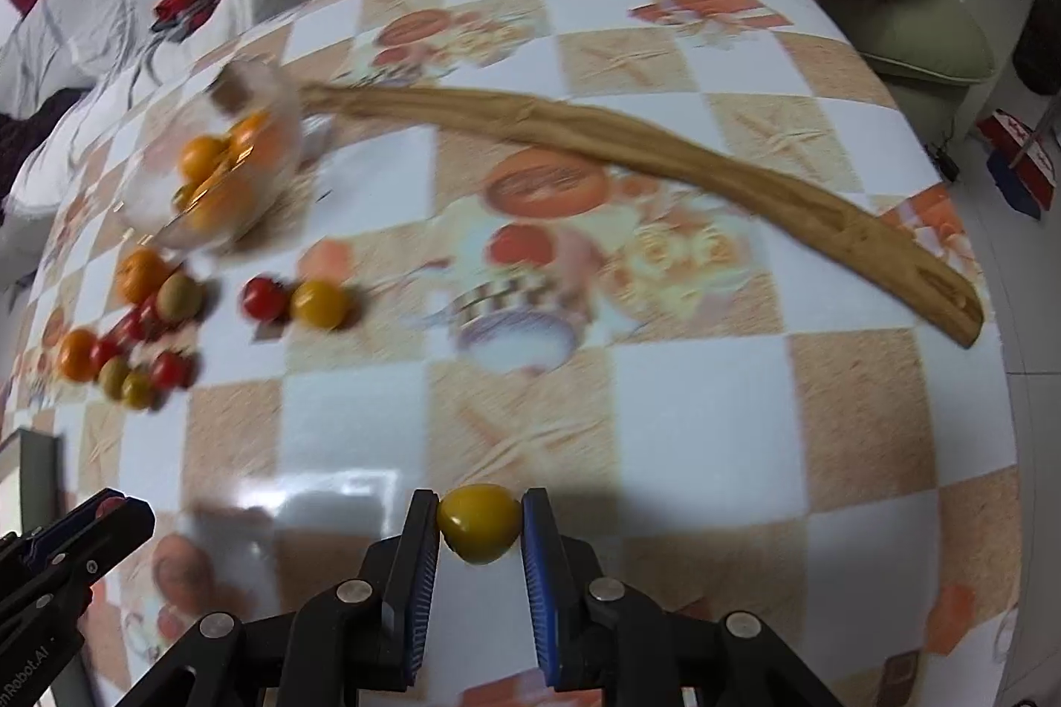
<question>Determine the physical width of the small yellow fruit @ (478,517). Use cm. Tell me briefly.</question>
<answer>The small yellow fruit @ (478,517): about 2.1 cm.</answer>
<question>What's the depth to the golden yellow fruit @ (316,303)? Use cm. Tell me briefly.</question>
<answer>Around 16.8 cm.</answer>
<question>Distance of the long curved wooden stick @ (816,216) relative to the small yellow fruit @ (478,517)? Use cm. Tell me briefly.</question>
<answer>16.3 cm</answer>
